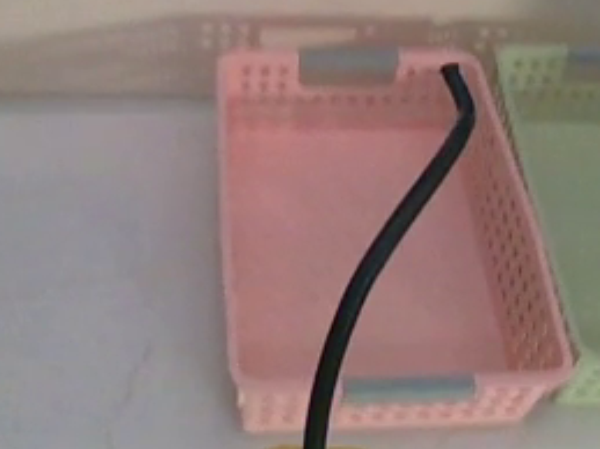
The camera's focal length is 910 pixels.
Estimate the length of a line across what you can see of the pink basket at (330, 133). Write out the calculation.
Physical span ≈ 22.8 cm
Opposite edges: (224, 243), (536, 230)
Apparent span = √((536 - 224)² + (243 - 230)²) = 312 px
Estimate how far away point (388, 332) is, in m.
0.65
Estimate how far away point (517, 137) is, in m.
0.69
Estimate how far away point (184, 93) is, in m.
0.81
